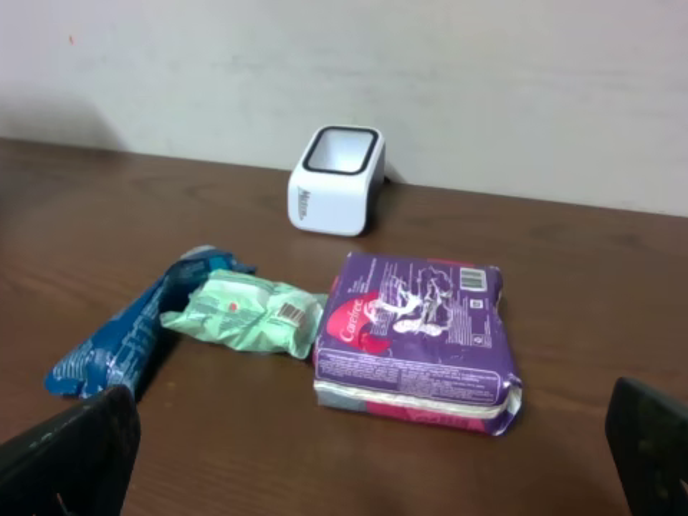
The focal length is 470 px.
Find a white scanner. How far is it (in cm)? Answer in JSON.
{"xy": [336, 178], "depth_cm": 47.7}
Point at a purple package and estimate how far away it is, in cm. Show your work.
Pixel: (413, 357)
Edges: (321, 330), (509, 352)
Size in the image = √((509 − 321)² + (352 − 330)²) = 189 px
Real size ≈ 11.4 cm
Depth = focal length × real size ÷ size in the image = 470 × 11.4 ÷ 189 = 28.3 cm
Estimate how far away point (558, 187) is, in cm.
56.3
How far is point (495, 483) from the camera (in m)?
0.258
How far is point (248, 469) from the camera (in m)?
0.266
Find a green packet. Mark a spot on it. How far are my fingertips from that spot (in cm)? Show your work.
Where the fingertips would meet: pixel (364, 426), depth ≈ 9.5 cm
Green packet: pixel (252, 314), depth ≈ 33.9 cm
Forward = object depth − fingertip depth = 33.9 − 9.5 = 24.4 cm
Right of the fingertips ≈ -8.2 cm
Down from the fingertips ≈ 0.8 cm
Distance = √(forward² + right² + down²) = √(24.4² + (-8.2)² + 0.8²) = 25.8 cm
